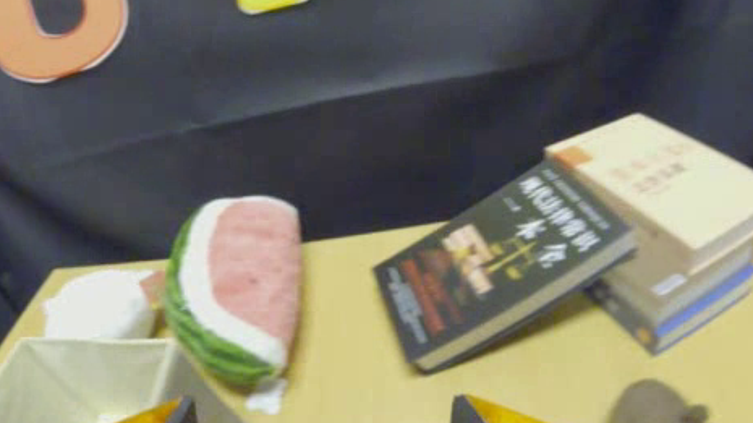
Is the breadth of the watermelon-slice plush smaller than 2 inches?
No
How far is the dark book at (533,243) to the watermelon-slice plush at (230,284)?
12.6 inches
